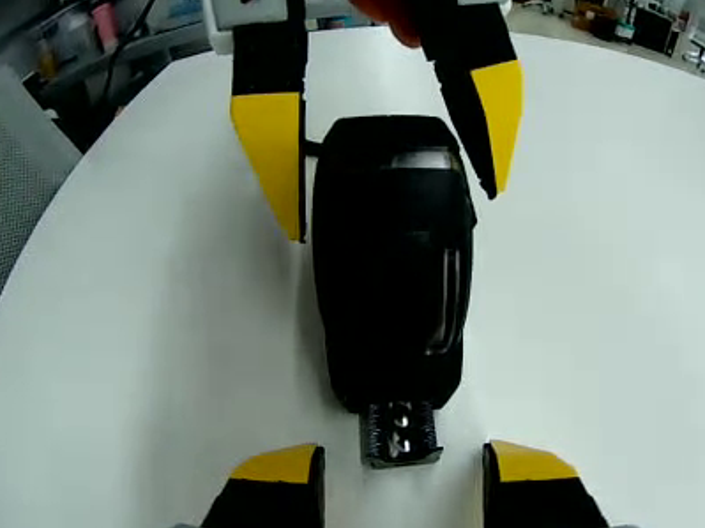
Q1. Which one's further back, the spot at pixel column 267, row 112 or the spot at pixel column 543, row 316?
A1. The spot at pixel column 543, row 316.

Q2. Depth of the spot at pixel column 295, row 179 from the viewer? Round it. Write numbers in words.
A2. Eleven centimetres.

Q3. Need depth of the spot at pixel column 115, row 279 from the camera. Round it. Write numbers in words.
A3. Nineteen centimetres.

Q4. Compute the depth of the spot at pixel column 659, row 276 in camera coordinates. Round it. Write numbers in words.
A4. Sixteen centimetres.

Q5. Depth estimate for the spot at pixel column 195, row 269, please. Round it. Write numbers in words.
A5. Nineteen centimetres.

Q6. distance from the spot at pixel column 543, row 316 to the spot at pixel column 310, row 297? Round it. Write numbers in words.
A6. Eleven centimetres.

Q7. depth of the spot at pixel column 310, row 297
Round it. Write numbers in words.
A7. Seventeen centimetres.

